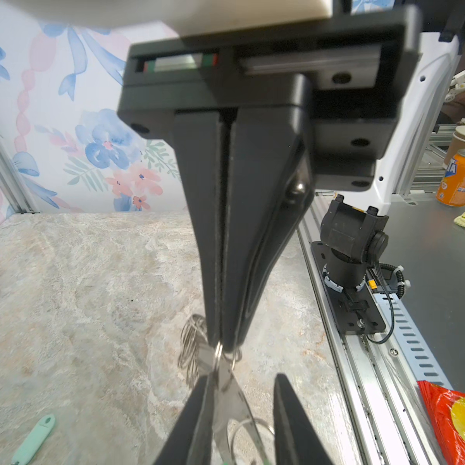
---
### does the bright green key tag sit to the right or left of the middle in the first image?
Left

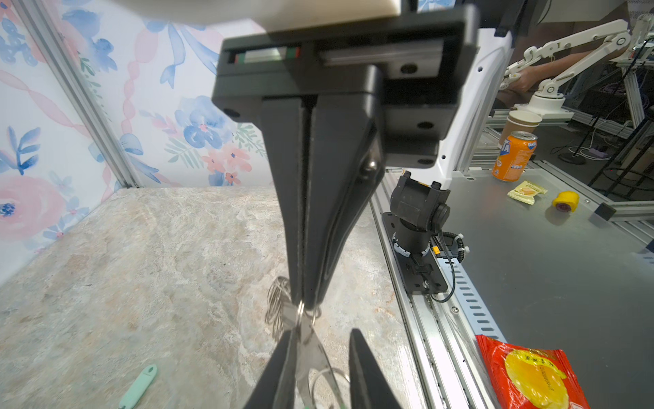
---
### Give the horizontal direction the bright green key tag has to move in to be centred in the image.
Right

